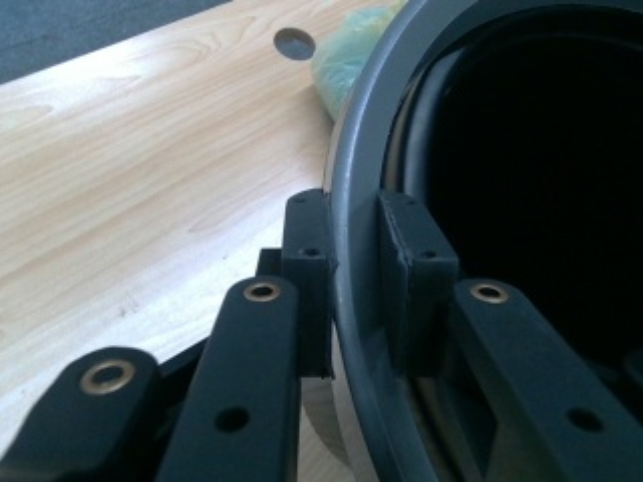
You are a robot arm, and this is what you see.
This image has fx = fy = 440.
Query: Need depth of point (29,149) from the camera. I need it in m. Tell me briefly.
Result: Estimated at 0.374 m.
Query: For this image, determine the depth of point (125,157). I need it in m. Tell me briefly.
Result: Approximately 0.393 m.
Query: Determine the distance from point (29,149) to point (125,157). I need it in m. Answer in a sentence.
Result: That's roughly 0.077 m.
Query: I want to know how far point (282,344) is from point (199,199). I need it in m. Tell me briefly.
Result: About 0.351 m apart.
